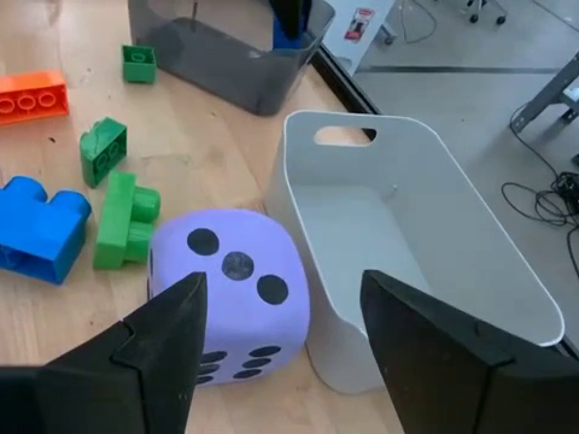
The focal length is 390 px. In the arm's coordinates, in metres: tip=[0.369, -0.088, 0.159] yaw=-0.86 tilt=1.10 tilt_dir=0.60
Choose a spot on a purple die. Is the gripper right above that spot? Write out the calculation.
Purple die: at (228, 242)
Going straight down, the gripper lands at: (207, 430)
Error right in the picture ≈ -0.005 m (measured parallel to the ground, though from here the point appears right of the landing spot)
Error up in the picture ≈ 0.073 m
Picture right, in the arm's axes = (cos(yaw), sin(yaw)) = (cos(-0.86), sin(-0.86)) = (0.652, -0.758)
Picture up, in the arm's axes = (-sin(yaw), cos(yaw)) = (0.758, 0.652)
Move = error right × picture right + error up × picture up = -0.005 × (0.652, -0.758) + 0.073 × (0.758, 0.652) = (0.052, 0.051) m
New position = tip + move = (0.369, -0.088) + (0.052, 0.051) = (0.421, -0.037) m
Distance to move = √(0.052² + 0.051²) = 0.073 m
Lined up (within 0.02 m)? 0.073 ≥ 0.02, so no
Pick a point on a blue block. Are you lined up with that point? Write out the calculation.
Blue block: at (19, 234)
Going straight down, the gripper lands at: (207, 430)
Error right in the picture ≈ -0.127 m
Error up in the picture ≈ 0.091 m
Picture right, in the arm's axes = (cos(yaw), sin(yaw)) = (cos(-0.86), sin(-0.86)) = (0.652, -0.758)
Picture up, in the arm's axes = (-sin(yaw), cos(yaw)) = (0.758, 0.652)
Move = error right × picture right + error up × picture up = -0.127 × (0.652, -0.758) + 0.091 × (0.758, 0.652) = (-0.014, 0.156) m
New position = tip + move = (0.369, -0.088) + (-0.014, 0.156) = (0.355, 0.068) m
Distance to move = √((-0.014)² + 0.156²) = 0.157 m
Lined up (within 0.02 m)? 0.157 ≥ 0.02, so no
